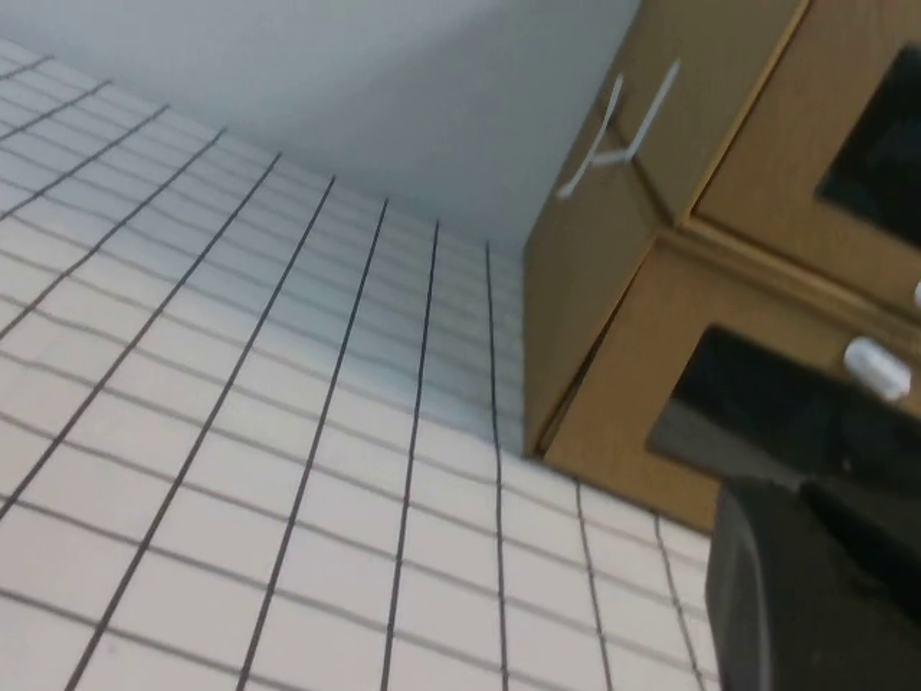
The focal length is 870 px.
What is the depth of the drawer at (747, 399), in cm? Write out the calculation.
True span ≈ 14.6 cm
Opposite edges: (605, 337), (869, 453)
Span in the image = √((869 - 605)² + (453 - 337)²) = 288 px
Depth = focal length · true span / span in the image = 870 · 14.6 / 288 = 44.1 cm
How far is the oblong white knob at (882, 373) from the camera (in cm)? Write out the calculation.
True span ≈ 3.3 cm
Opposite edges: (848, 347), (908, 392)
Span in the image = √((908 - 848)² + (392 - 347)²) = 75 px
Depth = focal length · true span / span in the image = 870 · 3.3 / 75 = 38.3 cm
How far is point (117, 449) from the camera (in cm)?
33.7
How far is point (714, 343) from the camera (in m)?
0.42
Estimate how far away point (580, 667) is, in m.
0.35
